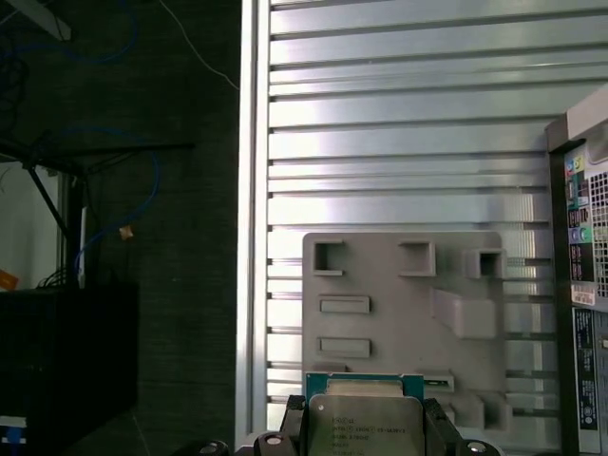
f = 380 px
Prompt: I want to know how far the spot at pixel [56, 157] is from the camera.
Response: 55.2 in or so.

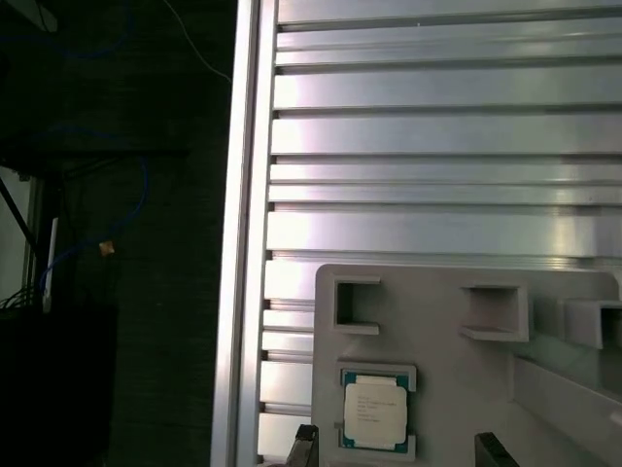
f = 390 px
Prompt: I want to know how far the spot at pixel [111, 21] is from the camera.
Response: 50.3 in or so.

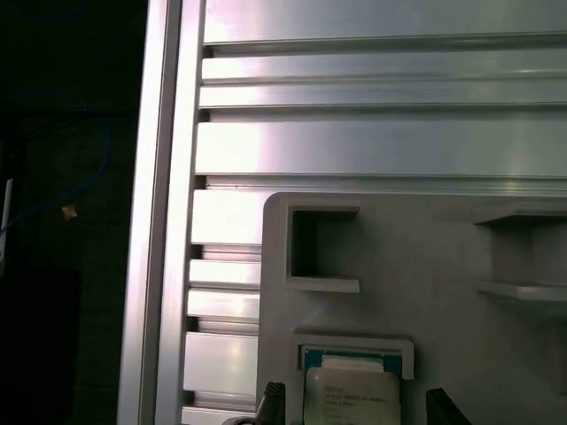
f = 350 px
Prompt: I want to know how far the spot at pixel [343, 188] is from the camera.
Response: 7.3 in or so.

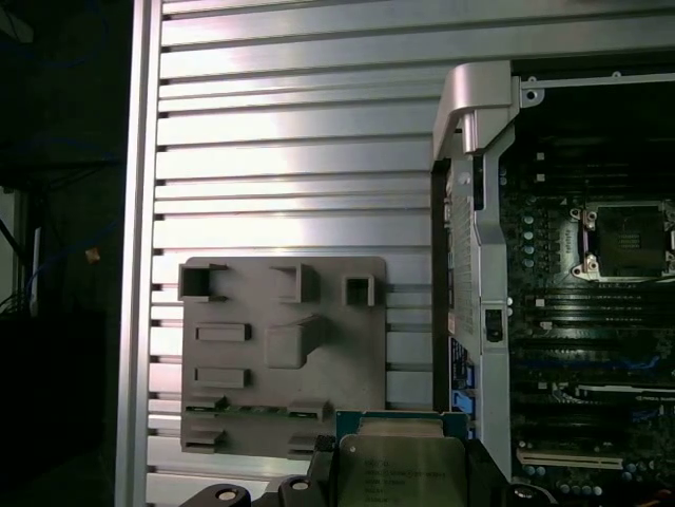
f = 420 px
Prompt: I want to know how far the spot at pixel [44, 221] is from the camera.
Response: 54.9 in or so.

